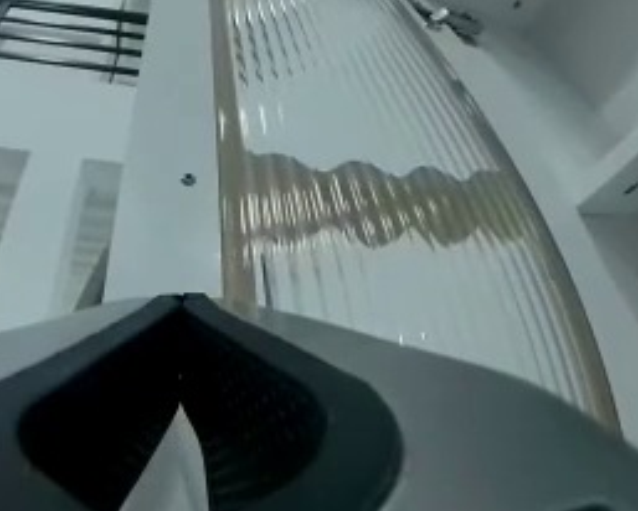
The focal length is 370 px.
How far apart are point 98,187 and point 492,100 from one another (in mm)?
1377

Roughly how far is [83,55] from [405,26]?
1.91 m

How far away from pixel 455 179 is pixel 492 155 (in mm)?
56

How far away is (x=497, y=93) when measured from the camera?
0.33m

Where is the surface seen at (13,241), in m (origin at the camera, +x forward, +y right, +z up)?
(0.943, -0.924, -0.026)

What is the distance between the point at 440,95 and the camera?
29.2 cm

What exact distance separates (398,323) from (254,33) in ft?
0.69

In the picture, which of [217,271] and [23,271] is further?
[23,271]

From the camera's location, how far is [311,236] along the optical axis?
192 millimetres

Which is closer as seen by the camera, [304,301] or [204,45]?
[304,301]

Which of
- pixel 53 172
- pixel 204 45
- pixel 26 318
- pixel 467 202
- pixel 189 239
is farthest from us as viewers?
pixel 53 172

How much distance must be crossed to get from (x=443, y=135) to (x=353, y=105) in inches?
2.75

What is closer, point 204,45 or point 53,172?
point 204,45

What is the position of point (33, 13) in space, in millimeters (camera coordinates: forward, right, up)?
(1431, -1626, 1347)

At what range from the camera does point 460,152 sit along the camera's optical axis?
0.873 ft

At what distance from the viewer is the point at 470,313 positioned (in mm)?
210

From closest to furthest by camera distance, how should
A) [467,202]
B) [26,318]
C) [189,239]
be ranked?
[189,239]
[467,202]
[26,318]

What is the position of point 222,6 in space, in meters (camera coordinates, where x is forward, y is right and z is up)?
(0.241, -0.065, 0.190)

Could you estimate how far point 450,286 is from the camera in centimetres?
21.4

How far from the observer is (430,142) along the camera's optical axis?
259mm

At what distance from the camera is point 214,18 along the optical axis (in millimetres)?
229

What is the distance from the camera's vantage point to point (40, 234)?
39.11 inches

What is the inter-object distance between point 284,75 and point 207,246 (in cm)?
13.8
